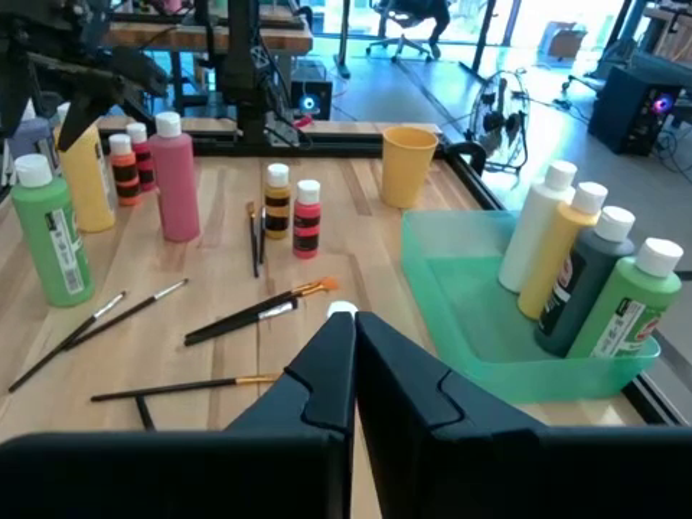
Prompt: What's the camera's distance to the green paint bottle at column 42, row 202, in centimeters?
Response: Roughly 43.0 cm from the viewpoint.

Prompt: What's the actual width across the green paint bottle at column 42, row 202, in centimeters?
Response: Something like 4.9 cm.

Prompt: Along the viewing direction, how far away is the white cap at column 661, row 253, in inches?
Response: Its depth is about 14.5 in.

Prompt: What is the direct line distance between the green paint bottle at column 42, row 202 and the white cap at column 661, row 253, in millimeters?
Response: Around 535 mm, point to point.

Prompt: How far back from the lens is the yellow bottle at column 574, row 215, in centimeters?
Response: Somewhere near 46.1 cm.

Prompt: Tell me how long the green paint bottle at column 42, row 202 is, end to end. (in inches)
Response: Approximately 6.4 in.

